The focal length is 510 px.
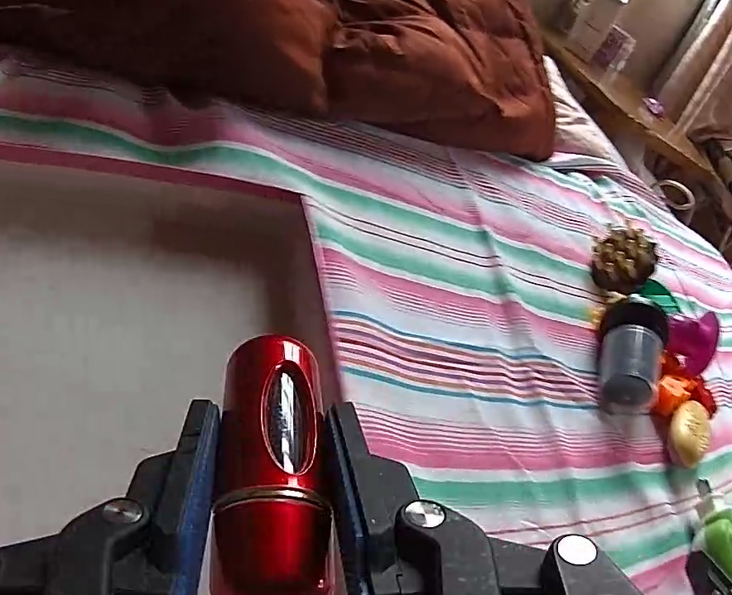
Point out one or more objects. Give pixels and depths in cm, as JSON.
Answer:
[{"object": "red metallic cylinder", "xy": [273, 473], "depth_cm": 9.1}, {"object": "pink-rimmed white tray", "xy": [8, 366], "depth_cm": 15.0}]

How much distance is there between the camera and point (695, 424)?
0.31 m

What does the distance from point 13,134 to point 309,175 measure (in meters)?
0.18

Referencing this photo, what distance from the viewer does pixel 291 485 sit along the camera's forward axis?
9.0cm

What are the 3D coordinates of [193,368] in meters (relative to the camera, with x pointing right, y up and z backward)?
(-0.066, -0.028, -0.186)

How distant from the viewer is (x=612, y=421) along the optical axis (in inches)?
11.73

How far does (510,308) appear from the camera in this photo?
31.5 centimetres

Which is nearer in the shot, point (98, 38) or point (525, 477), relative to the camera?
point (525, 477)

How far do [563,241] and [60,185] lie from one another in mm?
380

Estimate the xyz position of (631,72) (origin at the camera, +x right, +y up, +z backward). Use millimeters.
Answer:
(938, 733, -1440)

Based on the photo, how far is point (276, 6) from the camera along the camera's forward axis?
285mm

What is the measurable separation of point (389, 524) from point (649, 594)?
260mm

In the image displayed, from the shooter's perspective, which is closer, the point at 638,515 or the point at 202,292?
the point at 202,292

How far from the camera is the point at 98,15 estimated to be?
0.25m

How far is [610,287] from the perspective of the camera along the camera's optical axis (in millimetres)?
394

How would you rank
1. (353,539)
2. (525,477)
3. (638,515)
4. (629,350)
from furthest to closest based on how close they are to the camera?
(629,350) > (638,515) > (525,477) > (353,539)

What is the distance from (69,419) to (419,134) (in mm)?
337

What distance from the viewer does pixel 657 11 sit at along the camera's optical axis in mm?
1292
